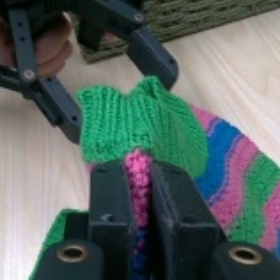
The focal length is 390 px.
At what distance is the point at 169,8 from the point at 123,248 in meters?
0.324

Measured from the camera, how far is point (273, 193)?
217mm

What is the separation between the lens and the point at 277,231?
0.693ft

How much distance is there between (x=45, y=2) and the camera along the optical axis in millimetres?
239

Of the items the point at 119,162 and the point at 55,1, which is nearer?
the point at 119,162

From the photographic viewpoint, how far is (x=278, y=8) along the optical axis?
0.390 m

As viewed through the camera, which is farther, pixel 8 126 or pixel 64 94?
pixel 8 126

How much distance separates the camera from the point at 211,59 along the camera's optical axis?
0.357 metres

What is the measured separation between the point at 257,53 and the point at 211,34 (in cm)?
5.3

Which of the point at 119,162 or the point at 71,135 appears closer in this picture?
the point at 119,162

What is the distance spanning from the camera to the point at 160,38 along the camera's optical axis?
1.255 ft

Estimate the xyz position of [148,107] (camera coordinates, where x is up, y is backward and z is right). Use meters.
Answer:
(0.011, -0.135, 0.002)

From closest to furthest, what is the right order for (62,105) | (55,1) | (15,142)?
(62,105), (55,1), (15,142)

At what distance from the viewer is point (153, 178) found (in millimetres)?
101

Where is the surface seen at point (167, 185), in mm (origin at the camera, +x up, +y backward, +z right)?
(-11, -91, 6)

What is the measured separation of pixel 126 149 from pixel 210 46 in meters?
0.276

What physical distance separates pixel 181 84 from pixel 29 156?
14.5cm

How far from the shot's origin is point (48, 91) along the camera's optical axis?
20.7 centimetres

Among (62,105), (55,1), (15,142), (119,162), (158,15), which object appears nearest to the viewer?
(119,162)

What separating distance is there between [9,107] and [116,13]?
17.4 cm

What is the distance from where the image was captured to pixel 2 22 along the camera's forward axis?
23.3cm

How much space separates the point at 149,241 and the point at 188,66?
0.922ft

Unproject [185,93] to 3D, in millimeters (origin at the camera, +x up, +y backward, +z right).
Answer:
(39, -333, 37)
